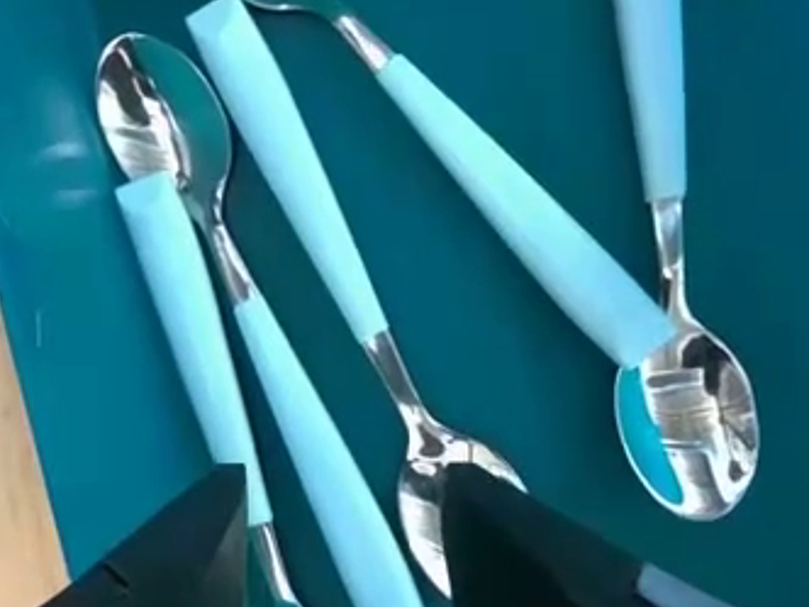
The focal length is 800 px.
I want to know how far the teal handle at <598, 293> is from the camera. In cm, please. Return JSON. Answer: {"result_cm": 17.5}
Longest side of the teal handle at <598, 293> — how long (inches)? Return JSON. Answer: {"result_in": 3.5}
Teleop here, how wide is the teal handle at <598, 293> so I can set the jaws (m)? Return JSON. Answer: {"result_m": 0.013}
